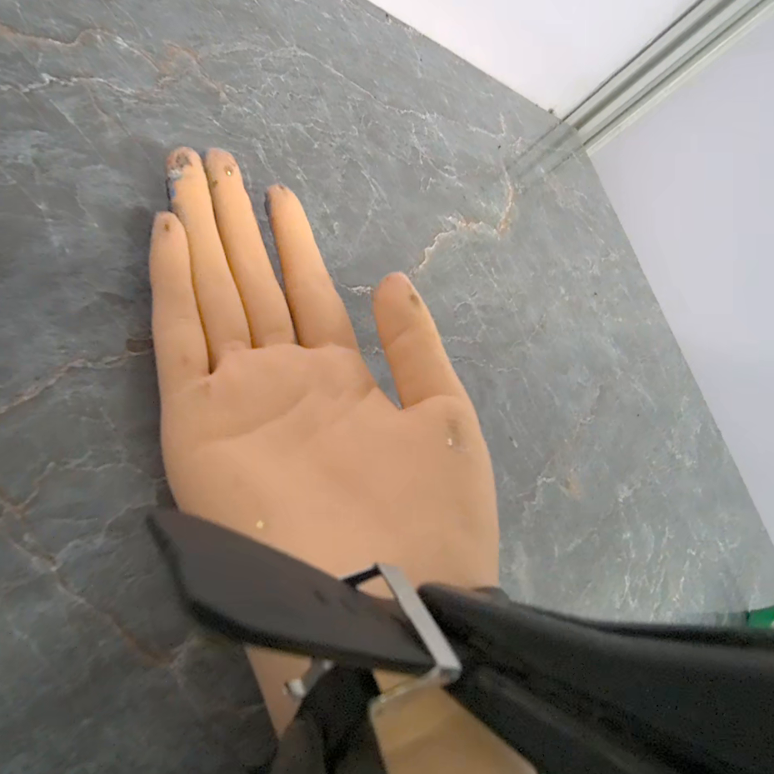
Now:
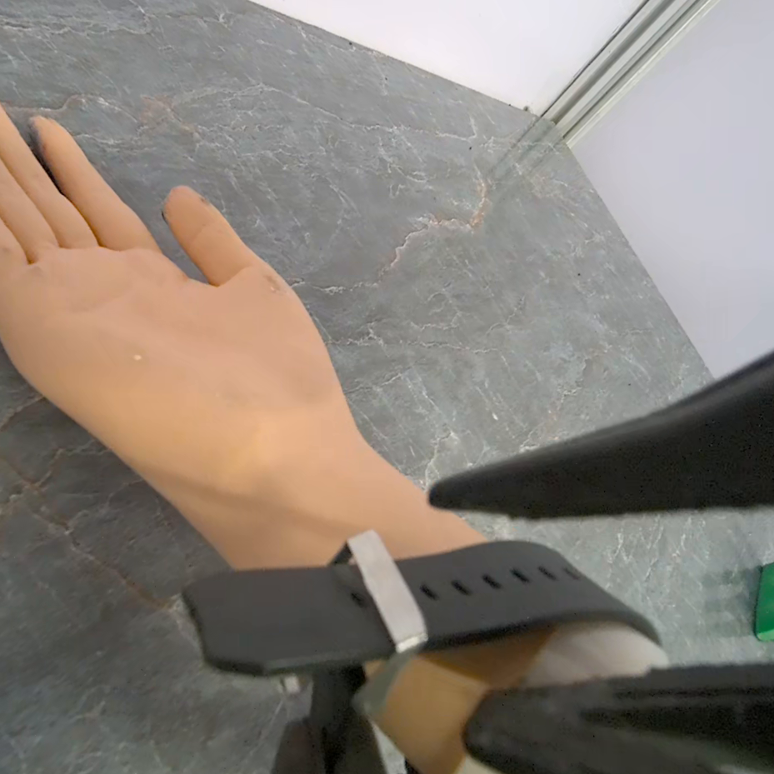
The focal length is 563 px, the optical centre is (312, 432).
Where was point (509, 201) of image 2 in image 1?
[534, 208]
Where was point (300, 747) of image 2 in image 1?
on the gripper
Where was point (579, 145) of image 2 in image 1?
[598, 155]
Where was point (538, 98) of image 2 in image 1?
[563, 101]
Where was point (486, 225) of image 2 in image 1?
[512, 232]
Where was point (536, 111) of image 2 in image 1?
[560, 114]
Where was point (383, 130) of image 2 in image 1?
[416, 116]
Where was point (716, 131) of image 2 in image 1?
[741, 160]
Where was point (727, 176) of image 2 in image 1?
[746, 208]
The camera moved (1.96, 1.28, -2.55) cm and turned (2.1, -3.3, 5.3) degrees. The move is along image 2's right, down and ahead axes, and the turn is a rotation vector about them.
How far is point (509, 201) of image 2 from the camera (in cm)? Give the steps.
In image 1: (534, 208)
Lens distortion: small, but non-square pixels can throw off triangulation
Depth by eye ≈ 42.6 cm
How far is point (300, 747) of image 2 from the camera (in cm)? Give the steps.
In image 1: it moves with the camera, so can't triangulate
Depth by eye ≈ 8.6 cm
